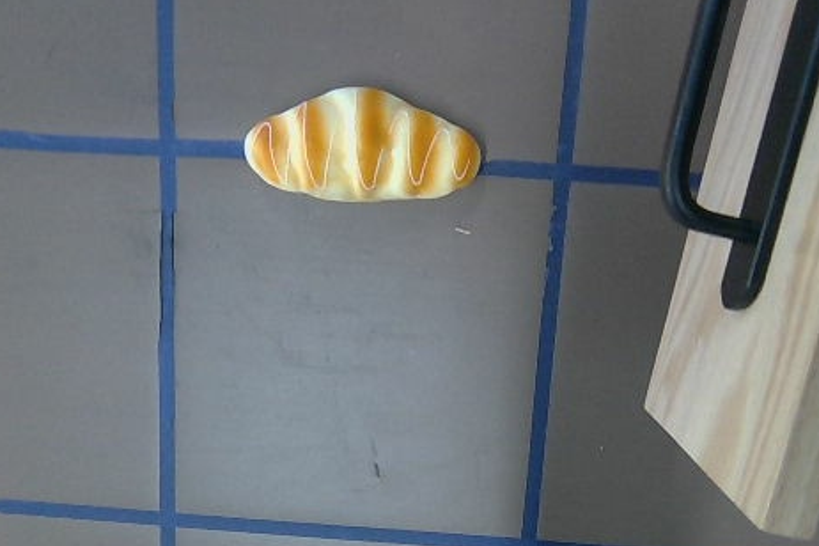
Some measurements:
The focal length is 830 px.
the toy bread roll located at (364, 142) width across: 2.4 inches
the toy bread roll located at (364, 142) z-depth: 17.5 inches
